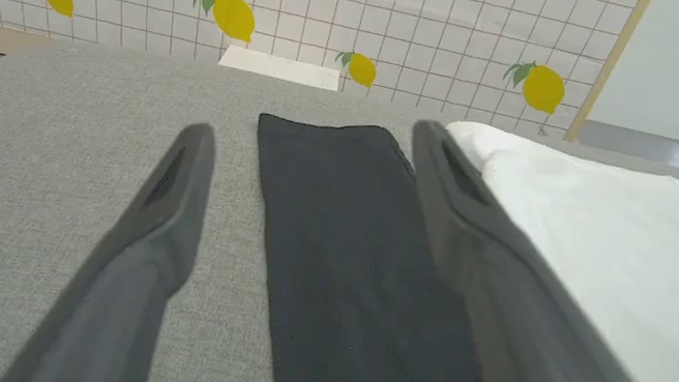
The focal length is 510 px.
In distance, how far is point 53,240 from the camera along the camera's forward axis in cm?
25.4

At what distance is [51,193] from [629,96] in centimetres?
121.7

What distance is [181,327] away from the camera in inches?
9.46

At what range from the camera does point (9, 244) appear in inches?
9.69

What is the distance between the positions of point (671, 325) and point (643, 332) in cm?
2.3

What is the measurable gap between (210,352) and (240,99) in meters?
0.226

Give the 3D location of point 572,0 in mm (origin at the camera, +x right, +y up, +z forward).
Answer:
(400, 326, 863)

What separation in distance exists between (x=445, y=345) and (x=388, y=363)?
0.032 m

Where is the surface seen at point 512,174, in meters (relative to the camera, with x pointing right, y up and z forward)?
(0.126, 0.014, 0.389)

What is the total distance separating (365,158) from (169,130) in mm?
141

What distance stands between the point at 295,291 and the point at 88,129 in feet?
0.595

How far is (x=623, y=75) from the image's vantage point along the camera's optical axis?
1123mm

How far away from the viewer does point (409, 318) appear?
0.895ft

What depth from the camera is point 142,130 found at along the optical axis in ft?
1.118

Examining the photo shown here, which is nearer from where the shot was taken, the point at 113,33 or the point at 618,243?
the point at 618,243

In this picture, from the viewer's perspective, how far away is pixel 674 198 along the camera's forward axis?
0.427m

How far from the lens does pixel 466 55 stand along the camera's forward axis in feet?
3.066

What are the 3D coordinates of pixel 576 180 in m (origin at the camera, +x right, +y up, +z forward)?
(0.181, 0.010, 0.412)

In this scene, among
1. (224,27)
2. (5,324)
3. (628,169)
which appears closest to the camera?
(5,324)

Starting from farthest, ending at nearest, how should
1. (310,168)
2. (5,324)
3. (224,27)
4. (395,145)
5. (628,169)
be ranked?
(224,27), (628,169), (395,145), (310,168), (5,324)

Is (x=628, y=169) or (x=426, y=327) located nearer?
(x=426, y=327)

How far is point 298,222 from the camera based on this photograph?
1.001 feet

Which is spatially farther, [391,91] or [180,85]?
[391,91]
